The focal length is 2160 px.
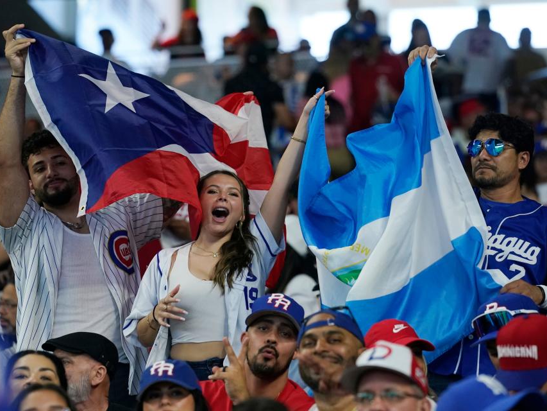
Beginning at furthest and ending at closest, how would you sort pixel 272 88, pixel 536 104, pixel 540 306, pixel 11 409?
pixel 536 104, pixel 272 88, pixel 540 306, pixel 11 409

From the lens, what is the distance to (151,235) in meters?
13.7

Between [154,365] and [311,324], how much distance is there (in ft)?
2.80

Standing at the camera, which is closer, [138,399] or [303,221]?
[138,399]

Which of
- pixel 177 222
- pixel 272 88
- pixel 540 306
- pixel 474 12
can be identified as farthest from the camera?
pixel 474 12

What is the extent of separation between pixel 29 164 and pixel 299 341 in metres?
3.06

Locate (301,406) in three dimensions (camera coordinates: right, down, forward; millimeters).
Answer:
(145, 1051, 11320)

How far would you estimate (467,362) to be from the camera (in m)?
12.1

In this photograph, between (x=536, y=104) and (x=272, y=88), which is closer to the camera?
(x=272, y=88)

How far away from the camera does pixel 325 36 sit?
222 ft

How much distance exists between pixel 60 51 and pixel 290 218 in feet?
14.3

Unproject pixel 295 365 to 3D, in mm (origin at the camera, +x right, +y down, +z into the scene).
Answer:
(151, 1080, 14562)

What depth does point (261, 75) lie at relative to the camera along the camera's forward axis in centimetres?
2283

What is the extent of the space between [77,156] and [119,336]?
1.09 m

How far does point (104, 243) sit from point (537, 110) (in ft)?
48.5

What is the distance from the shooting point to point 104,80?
13.5 metres

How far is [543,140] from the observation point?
77.6ft

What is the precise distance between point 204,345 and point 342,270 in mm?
1006

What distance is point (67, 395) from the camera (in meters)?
10.3

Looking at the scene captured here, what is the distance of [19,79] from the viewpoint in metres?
12.7

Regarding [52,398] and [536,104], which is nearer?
[52,398]

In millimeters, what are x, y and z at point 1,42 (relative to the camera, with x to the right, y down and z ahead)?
(-5312, -3176, 42157)

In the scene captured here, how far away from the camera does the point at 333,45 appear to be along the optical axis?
25.6 m
